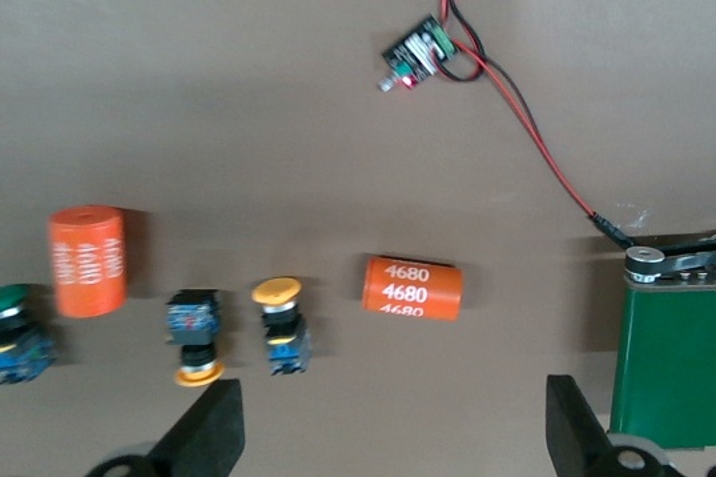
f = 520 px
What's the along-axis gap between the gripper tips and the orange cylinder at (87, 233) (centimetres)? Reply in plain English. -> Along where the gripper points, the separation between its tips and the orange cylinder at (87, 233) is 23.5 centimetres.
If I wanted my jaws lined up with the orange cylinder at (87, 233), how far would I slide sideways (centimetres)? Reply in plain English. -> The side offset from the fingertips to the orange cylinder at (87, 233) works out to 25.7 centimetres to the left.
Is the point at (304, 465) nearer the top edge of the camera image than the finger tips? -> No.
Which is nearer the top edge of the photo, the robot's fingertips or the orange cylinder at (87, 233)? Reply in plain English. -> The orange cylinder at (87, 233) is nearer the top of the photo than the robot's fingertips.
